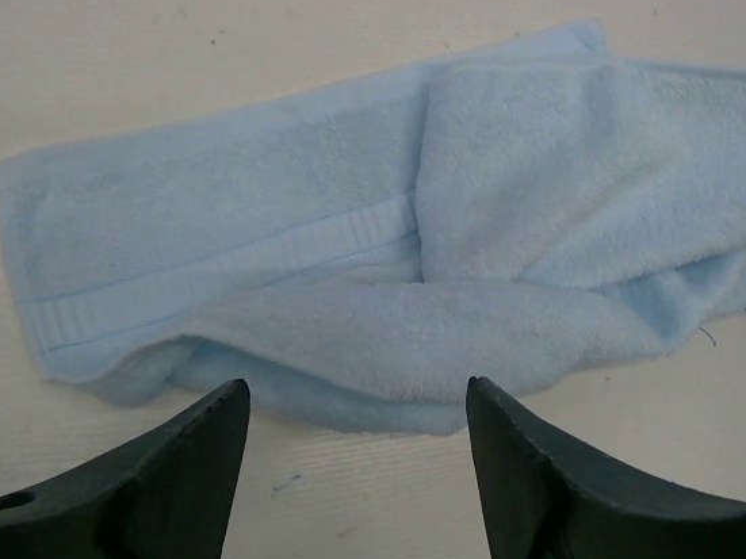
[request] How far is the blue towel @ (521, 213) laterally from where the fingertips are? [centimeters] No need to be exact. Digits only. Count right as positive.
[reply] +8
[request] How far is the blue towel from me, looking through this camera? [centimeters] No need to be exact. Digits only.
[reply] 26
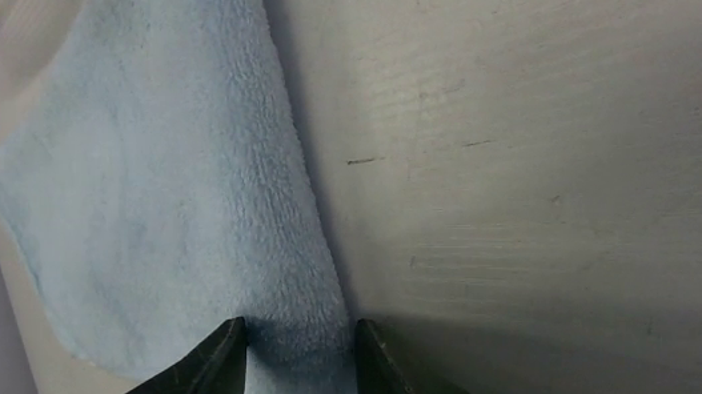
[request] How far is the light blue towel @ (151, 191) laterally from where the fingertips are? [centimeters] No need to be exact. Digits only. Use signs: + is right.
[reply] -6
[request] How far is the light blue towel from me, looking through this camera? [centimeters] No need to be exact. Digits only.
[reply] 20
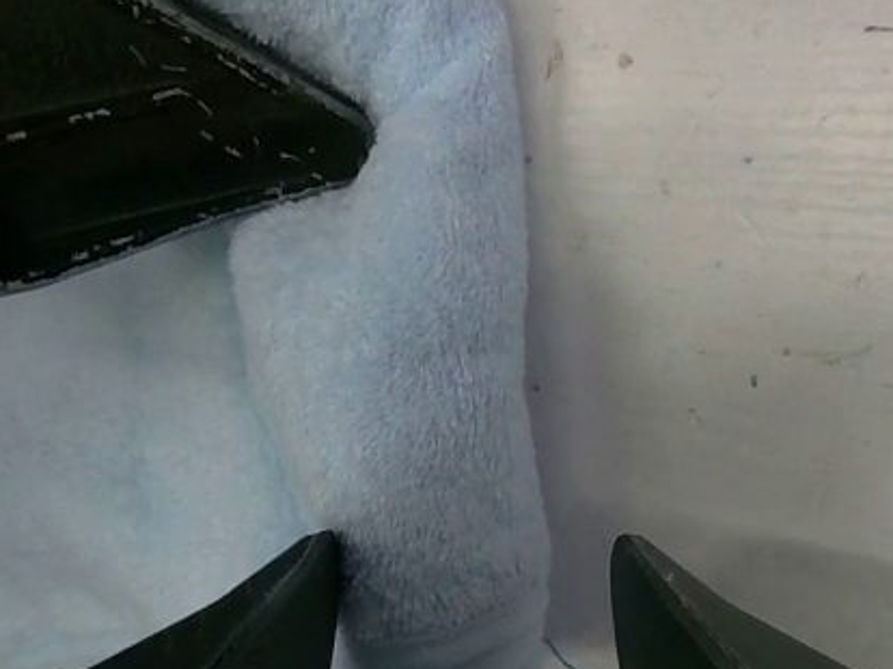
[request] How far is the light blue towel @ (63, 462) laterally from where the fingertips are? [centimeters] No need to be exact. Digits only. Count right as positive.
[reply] -11
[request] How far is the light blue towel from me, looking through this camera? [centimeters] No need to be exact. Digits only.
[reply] 22
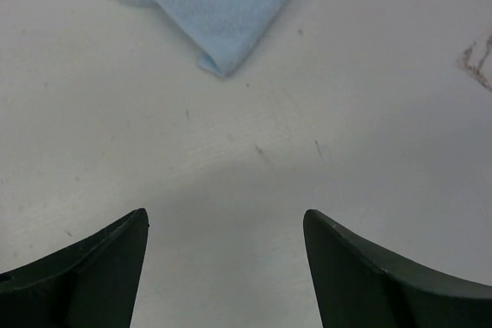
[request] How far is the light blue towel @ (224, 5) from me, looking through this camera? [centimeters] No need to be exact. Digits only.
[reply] 22
